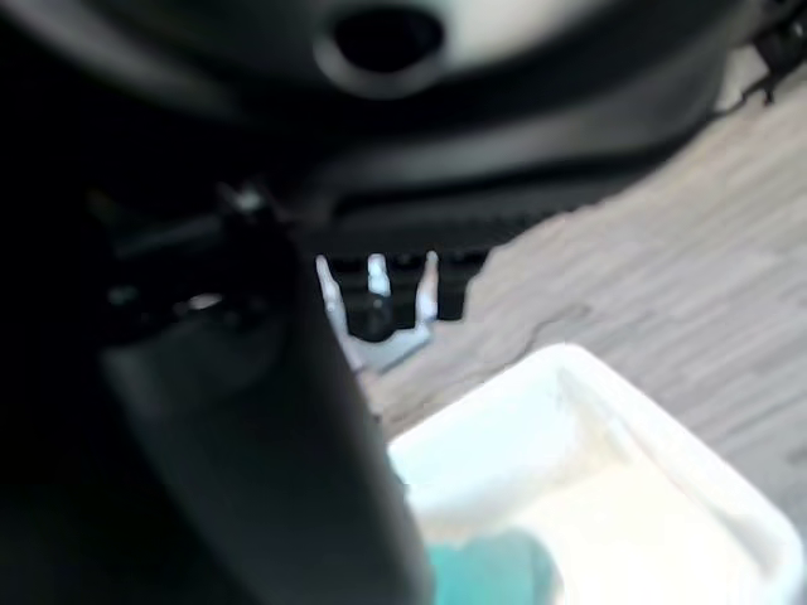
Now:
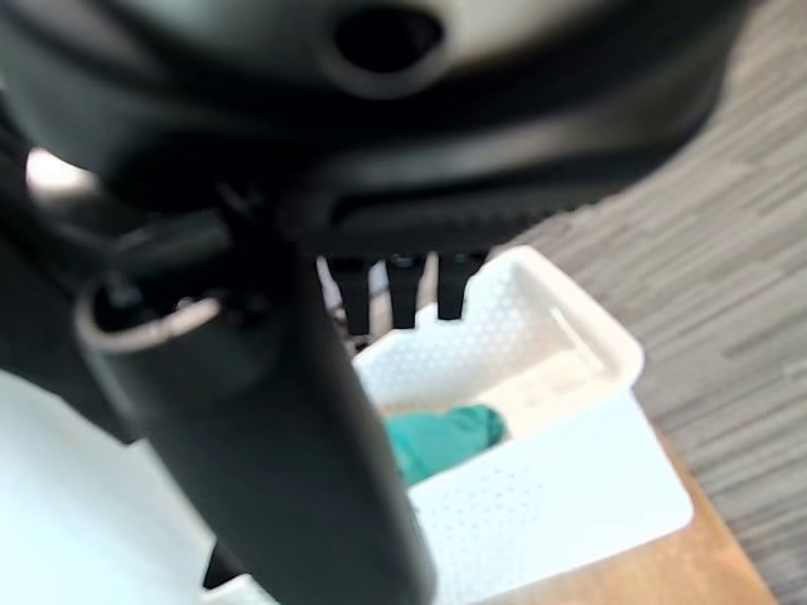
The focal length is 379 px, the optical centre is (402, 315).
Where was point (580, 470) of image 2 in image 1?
out of view
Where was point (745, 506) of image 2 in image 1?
out of view
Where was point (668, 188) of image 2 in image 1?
[692, 273]
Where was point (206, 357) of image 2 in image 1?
on the gripper
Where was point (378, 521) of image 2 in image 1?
on the gripper
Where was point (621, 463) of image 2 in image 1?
out of view
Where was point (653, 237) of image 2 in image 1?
[683, 323]
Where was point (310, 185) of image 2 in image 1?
on the gripper
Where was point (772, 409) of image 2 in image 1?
out of view
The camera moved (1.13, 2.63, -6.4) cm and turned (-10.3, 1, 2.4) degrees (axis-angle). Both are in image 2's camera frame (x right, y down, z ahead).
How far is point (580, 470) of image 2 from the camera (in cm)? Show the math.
Match in image 1: out of view, so can't triangulate
Depth by eye ~ 19.8 cm
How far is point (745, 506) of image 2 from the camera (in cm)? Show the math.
Match in image 1: out of view, so can't triangulate
Depth by eye ~ 52.1 cm
